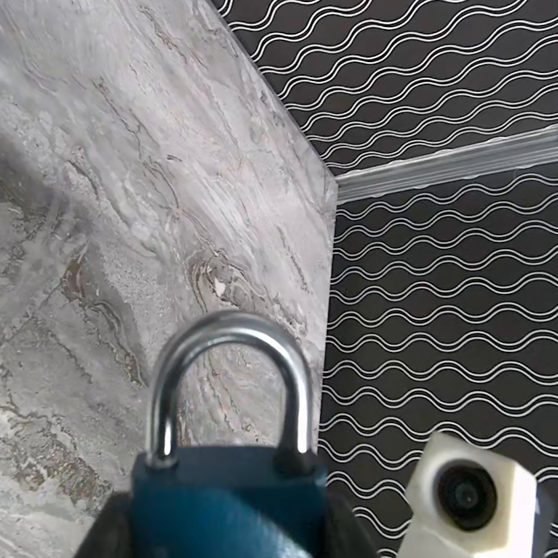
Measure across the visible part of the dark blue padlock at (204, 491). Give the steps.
Actual size ≈ 3.5 cm
Edge pixels: (132, 490), (325, 495)
Size in the image = √((325 - 132)² + (495 - 490)²) = 193 px
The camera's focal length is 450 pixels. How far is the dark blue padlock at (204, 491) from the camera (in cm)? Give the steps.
Depth = focal length × actual size / size in the image = 450 × 3.5 / 193 = 8.2 cm
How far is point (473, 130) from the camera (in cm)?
72.9
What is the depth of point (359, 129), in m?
0.766
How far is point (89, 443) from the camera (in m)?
0.365
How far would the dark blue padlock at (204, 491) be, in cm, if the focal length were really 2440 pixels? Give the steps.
Depth = focal length × actual size / size in the image = 2440 × 3.5 / 193 = 44.2 cm
